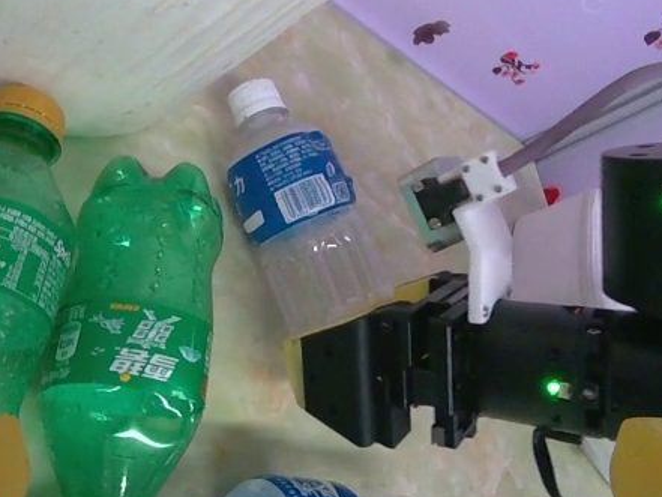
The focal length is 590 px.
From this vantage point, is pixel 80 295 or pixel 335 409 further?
pixel 335 409

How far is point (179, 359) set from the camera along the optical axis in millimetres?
212

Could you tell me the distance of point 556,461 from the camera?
1.748ft

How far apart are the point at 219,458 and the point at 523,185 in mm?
576

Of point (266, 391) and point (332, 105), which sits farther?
point (332, 105)

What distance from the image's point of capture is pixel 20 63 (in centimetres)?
22.1

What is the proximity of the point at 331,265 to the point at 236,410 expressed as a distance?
91 mm

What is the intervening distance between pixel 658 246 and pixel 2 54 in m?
0.254

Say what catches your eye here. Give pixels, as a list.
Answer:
- clear blue-label bottle [288, 197]

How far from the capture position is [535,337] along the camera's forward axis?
256 mm

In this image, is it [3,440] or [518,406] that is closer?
[3,440]

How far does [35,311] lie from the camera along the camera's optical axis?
18.3cm

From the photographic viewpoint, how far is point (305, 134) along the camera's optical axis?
322mm

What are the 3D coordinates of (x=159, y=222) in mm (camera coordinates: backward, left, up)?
(-232, 68, 10)

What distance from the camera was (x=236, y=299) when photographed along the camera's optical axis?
323 millimetres

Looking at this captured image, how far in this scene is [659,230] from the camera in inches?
8.41

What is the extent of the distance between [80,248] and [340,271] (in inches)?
5.94

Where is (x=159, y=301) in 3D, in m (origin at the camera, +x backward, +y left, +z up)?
(-0.216, 0.063, -0.019)
